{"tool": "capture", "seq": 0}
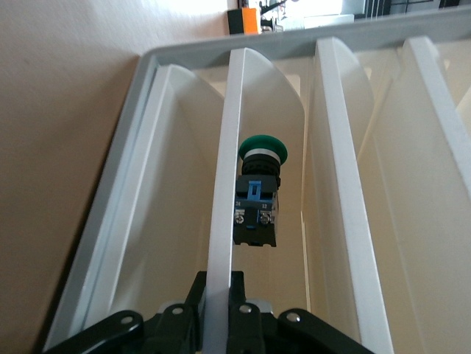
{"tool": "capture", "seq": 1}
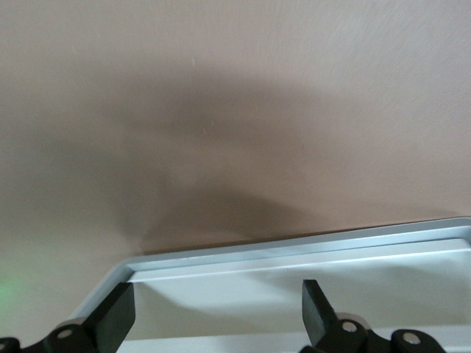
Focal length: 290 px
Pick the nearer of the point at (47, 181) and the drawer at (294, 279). the drawer at (294, 279)
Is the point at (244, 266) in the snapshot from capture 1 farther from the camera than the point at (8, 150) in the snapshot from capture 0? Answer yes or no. yes
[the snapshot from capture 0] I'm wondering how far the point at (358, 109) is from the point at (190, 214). roughly 7.5 inches
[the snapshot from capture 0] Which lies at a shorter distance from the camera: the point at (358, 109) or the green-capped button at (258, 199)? the green-capped button at (258, 199)
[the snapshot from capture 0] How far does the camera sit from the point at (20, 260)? roughly 5.2 inches
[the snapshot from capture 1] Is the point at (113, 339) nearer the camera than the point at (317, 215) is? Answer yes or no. yes
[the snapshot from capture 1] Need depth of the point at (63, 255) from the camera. roughly 11.1 inches
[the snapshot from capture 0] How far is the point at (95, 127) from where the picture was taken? roughly 7.3 inches
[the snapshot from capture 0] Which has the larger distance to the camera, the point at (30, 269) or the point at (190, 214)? the point at (190, 214)
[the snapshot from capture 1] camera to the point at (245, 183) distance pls roughly 8.4 inches
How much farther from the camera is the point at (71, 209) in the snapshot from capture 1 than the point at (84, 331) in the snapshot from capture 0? 6.0 inches
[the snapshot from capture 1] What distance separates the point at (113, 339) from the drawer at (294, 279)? roughly 5.1 inches
